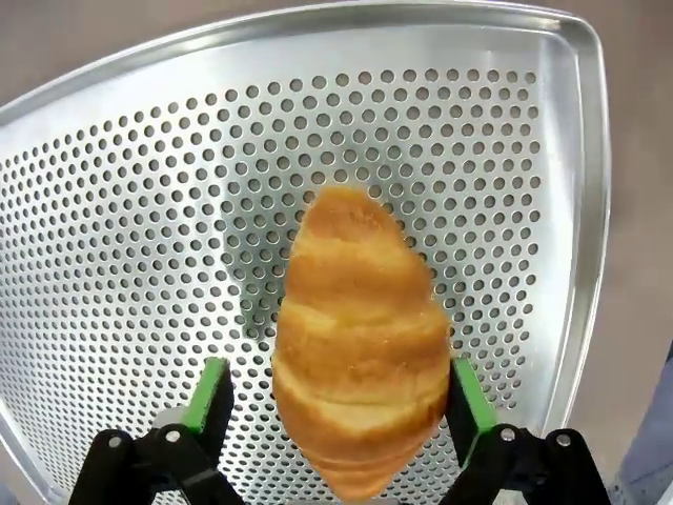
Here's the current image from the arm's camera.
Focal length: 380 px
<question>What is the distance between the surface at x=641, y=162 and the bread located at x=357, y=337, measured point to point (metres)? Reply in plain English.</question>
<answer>The actual distance between the surface at x=641, y=162 and the bread located at x=357, y=337 is close to 0.153 metres.</answer>
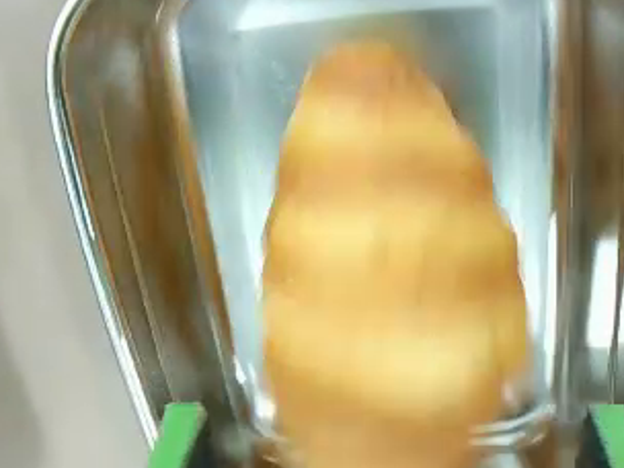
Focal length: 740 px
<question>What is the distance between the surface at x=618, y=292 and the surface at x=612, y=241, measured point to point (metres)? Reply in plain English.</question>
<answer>The actual distance between the surface at x=618, y=292 and the surface at x=612, y=241 is close to 0.013 metres.</answer>
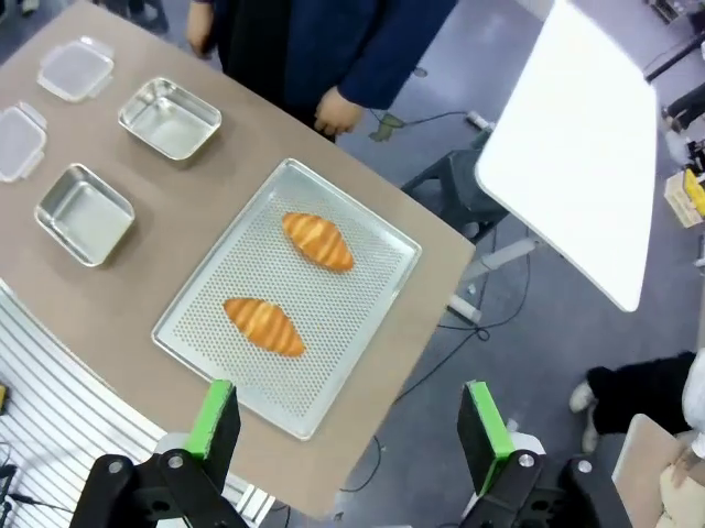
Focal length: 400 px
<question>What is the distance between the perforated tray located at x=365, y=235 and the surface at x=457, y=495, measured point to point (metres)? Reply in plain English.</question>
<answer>The actual distance between the perforated tray located at x=365, y=235 and the surface at x=457, y=495 is close to 1.376 metres.</answer>
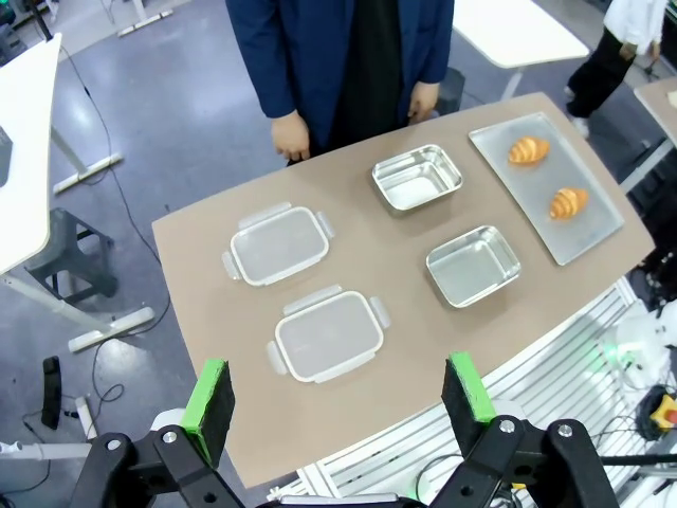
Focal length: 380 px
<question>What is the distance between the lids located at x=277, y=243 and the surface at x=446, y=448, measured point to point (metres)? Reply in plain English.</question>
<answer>The actual distance between the lids located at x=277, y=243 and the surface at x=446, y=448 is close to 0.579 metres.</answer>
